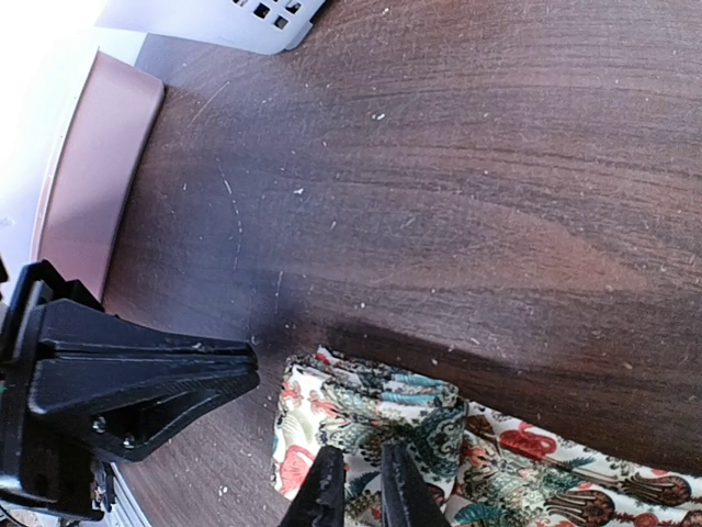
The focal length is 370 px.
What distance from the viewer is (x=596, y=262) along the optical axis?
0.084 m

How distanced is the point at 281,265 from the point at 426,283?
6.9cm

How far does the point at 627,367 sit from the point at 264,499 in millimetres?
158

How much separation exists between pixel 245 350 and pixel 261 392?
0.044 metres

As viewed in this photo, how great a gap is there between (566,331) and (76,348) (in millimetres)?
150

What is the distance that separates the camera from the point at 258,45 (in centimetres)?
16.3

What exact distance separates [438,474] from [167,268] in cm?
22.0

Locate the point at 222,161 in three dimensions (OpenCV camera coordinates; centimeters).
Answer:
(-7.9, -5.9, 20.6)

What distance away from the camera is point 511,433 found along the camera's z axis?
0.280 feet

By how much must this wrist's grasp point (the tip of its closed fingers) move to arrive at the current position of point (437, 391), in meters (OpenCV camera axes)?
(0.020, -0.021, 0.000)

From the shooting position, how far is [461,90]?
115mm

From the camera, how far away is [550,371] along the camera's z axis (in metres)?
0.087

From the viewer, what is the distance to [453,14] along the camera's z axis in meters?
0.120

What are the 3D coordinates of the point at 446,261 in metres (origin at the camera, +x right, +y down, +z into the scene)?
(0.028, 0.000, 0.111)

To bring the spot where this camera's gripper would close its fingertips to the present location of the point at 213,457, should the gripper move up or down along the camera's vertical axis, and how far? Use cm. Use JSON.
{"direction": "down", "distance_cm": 5.3}

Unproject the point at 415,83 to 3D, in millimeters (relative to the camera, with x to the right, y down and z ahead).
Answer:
(22, -66, 127)

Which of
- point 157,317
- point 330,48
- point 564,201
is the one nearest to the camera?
point 564,201

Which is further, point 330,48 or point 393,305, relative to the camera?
point 330,48

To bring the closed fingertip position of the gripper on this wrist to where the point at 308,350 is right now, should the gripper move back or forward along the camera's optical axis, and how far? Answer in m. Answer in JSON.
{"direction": "forward", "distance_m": 0.050}

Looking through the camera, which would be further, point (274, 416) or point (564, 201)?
point (274, 416)

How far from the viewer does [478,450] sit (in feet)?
0.291

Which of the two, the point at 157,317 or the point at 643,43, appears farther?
the point at 157,317

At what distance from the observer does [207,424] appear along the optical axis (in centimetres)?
18.2

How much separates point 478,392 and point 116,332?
0.119m

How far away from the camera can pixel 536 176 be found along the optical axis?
0.316 feet

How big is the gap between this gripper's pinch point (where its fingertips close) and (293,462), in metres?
0.024

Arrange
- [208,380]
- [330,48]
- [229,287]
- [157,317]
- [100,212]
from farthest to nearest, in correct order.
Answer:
[100,212]
[157,317]
[229,287]
[330,48]
[208,380]
